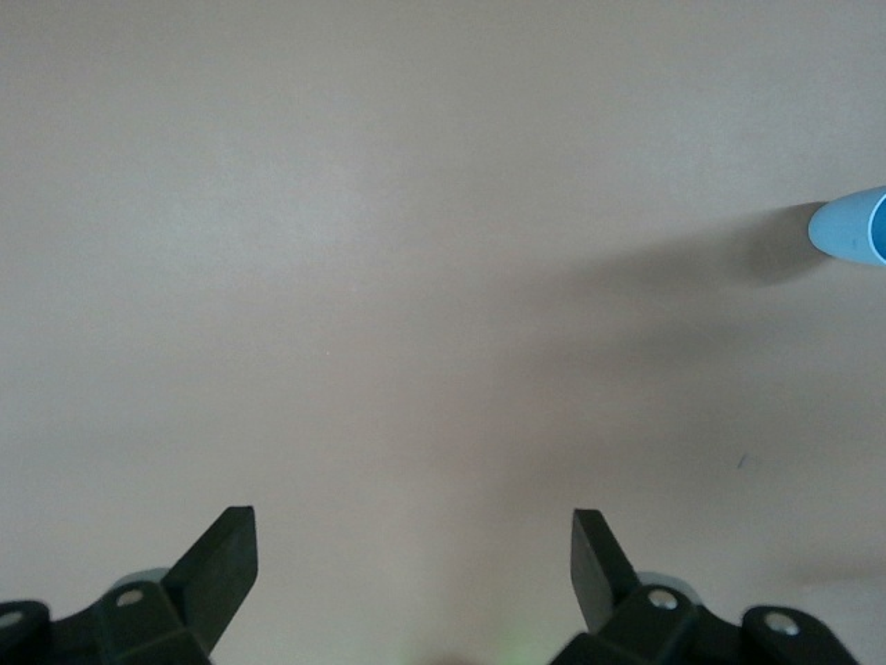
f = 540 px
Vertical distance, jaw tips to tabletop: 441 mm.
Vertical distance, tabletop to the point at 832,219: 37 mm.
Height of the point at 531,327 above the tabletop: 0 mm.
